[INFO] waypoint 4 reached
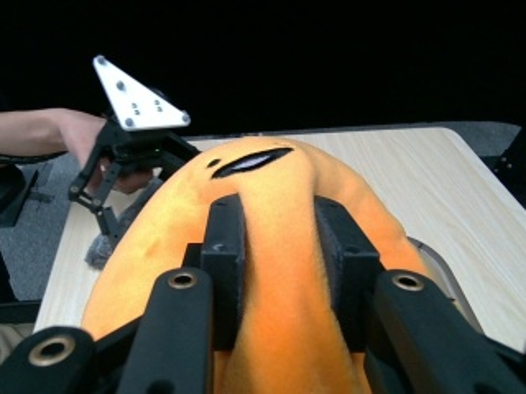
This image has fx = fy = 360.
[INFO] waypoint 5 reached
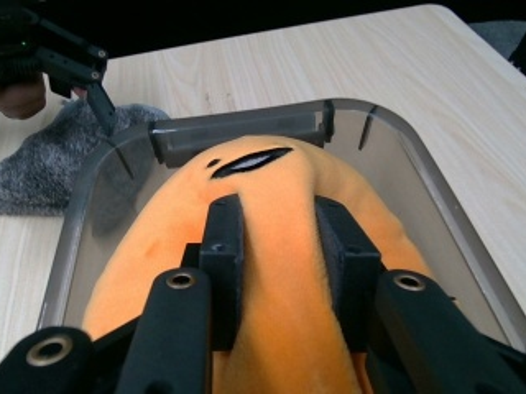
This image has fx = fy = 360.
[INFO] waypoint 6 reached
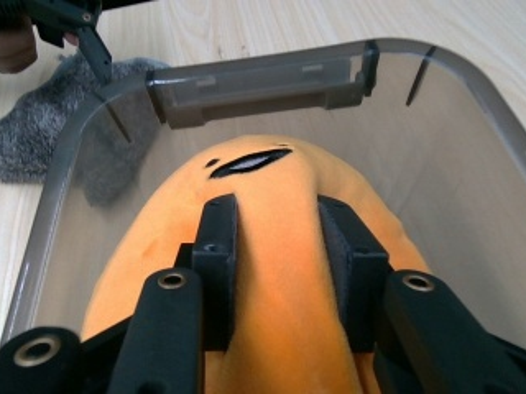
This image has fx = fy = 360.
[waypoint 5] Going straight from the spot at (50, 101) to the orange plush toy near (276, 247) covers 42.9 centimetres.
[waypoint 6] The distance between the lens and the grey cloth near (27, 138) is 25.7 centimetres.
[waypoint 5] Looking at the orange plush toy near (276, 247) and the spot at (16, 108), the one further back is the spot at (16, 108).
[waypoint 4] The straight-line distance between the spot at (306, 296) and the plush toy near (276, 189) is 3.4 centimetres.
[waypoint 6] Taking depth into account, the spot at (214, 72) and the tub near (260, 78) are 2.0 centimetres apart.
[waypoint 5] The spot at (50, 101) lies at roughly 40.8 centimetres from the camera.
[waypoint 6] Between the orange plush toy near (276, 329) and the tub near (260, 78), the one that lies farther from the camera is the tub.
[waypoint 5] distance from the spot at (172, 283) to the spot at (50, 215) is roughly 29.6 centimetres
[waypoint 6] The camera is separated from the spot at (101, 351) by 6.2 centimetres.
